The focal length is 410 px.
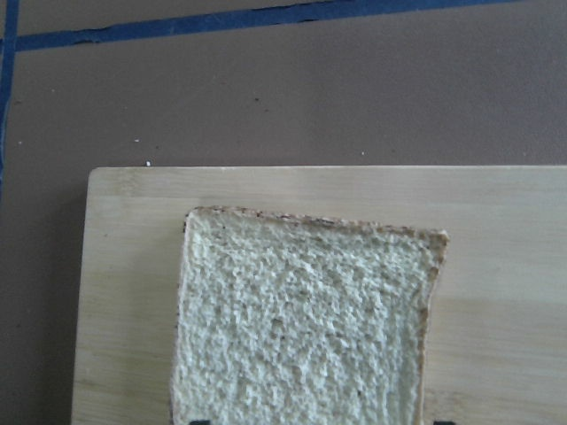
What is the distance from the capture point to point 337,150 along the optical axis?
7.88 inches

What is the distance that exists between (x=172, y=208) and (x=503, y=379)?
0.165 m

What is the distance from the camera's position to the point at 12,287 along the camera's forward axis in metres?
0.241

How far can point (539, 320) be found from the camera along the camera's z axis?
16.2 cm

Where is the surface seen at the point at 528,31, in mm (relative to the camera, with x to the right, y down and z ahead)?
(110, -81, 184)

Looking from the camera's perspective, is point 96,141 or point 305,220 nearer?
point 305,220

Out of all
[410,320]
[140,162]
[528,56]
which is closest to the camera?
[410,320]

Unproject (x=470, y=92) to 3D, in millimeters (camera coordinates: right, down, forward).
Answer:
(85, -54, 187)

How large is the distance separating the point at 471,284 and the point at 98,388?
184mm

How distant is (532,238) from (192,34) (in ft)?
0.644

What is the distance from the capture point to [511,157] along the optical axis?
0.591 ft

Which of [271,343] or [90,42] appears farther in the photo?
[90,42]

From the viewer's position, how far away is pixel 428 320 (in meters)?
0.162

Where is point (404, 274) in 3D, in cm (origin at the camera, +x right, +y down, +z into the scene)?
(4.8, 2.5, 16.4)

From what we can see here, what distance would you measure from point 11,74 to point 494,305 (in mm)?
299

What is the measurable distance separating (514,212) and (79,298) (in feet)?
0.691

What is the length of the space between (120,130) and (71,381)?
0.465 ft

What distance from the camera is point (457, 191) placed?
17.4 centimetres

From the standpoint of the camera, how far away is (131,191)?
212 mm

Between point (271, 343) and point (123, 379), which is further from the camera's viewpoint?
point (123, 379)

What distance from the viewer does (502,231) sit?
0.168 m

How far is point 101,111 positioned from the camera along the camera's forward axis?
0.237m

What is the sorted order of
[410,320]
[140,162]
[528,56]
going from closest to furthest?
[410,320], [528,56], [140,162]
